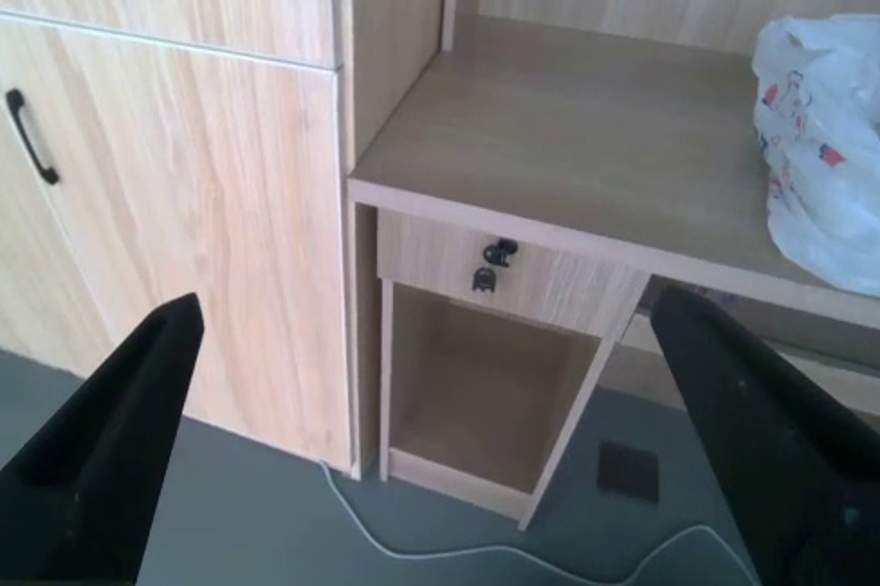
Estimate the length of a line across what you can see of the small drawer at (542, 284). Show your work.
Physical size: about 28.3 cm
Edges: (378, 246), (635, 306)
Size in pixels = sqrt((635 - 378)^2 + (306 - 246)^2) = 264 px
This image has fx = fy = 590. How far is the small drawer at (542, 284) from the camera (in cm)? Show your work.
Distance = focal length * physical size / size in pixels = 590 * 28.3 / 264 = 63.2 cm
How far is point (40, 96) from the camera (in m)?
0.668
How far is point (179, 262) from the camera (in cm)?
79.7
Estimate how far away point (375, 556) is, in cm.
102.8
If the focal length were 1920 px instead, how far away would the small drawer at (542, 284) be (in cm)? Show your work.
Distance = focal length * physical size / size in pixels = 1920 * 28.3 / 264 = 205.8 cm
